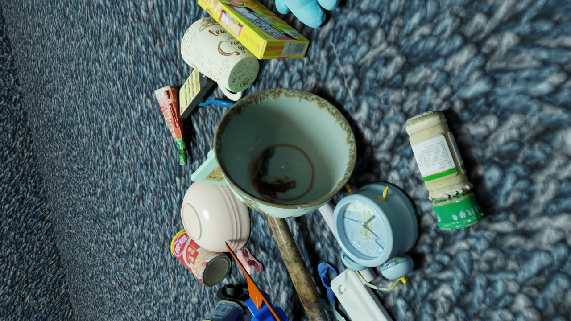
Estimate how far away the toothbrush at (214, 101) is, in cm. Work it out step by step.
Edges: (199, 103), (233, 105)
Real span across the line of sight ≈ 5.7 cm
Span in the image = √((233 - 199)² + (105 - 103)²) = 34 px
Focal length ≈ 410 px
Distance = focal length × real span / span in the image = 410 × 5.7 / 34 = 68.7 cm
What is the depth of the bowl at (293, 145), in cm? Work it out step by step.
Edges: (213, 150), (356, 150)
Real span across the line of sight ≈ 17.3 cm
Span in the image = 356 - 213 = 143 px
Distance = focal length × real span / span in the image = 410 × 17.3 / 143 = 49.6 cm
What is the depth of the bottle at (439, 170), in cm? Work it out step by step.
Edges: (422, 113), (464, 227)
Real span across the line of sight ≈ 11.4 cm
Span in the image = √((464 - 422)² + (227 - 113)²) = 121 px
Distance = focal length × real span / span in the image = 410 × 11.4 / 121 = 38.6 cm
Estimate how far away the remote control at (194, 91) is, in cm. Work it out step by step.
Edges: (207, 77), (180, 117)
Real span across the line of sight ≈ 8.5 cm
Span in the image = √((207 - 180)² + (117 - 77)²) = 48 px
Distance = focal length × real span / span in the image = 410 × 8.5 / 48 = 72.6 cm
